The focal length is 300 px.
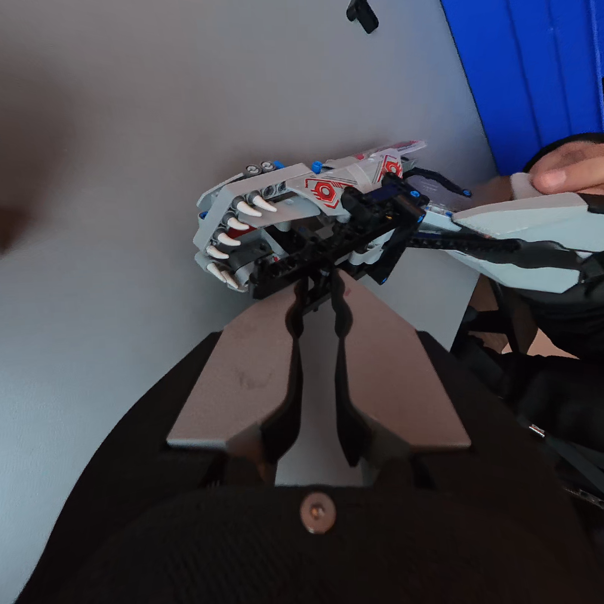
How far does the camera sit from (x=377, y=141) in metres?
0.237

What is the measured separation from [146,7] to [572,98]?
33.9 centimetres

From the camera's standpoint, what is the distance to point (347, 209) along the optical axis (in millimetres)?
137

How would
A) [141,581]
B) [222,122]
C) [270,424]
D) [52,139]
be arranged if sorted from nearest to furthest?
[141,581], [270,424], [52,139], [222,122]

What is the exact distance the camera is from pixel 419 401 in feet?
0.233

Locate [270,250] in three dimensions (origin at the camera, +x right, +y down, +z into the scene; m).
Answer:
(-0.014, -0.023, 0.140)

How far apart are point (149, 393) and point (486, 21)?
38.1cm

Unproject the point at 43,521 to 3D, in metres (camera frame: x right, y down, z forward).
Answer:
(-0.112, 0.096, 0.139)

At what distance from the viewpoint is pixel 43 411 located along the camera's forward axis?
136 mm

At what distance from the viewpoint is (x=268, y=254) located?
14.1cm

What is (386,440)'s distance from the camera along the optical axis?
64 millimetres

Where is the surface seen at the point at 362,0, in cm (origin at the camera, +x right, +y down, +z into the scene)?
(4.2, -20.6, 20.5)

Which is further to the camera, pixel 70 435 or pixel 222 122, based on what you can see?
pixel 222 122

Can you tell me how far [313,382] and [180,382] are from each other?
150mm

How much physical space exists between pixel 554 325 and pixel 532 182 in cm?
33.1

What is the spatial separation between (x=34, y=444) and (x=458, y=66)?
0.429 meters

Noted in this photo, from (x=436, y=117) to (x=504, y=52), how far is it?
80mm

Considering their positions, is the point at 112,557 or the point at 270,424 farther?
the point at 270,424

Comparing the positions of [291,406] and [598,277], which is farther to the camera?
[598,277]

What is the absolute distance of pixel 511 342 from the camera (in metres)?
0.553

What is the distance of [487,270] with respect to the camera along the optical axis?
188 millimetres

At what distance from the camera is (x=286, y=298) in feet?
0.365

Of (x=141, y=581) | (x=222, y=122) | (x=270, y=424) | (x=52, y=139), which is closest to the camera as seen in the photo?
(x=141, y=581)
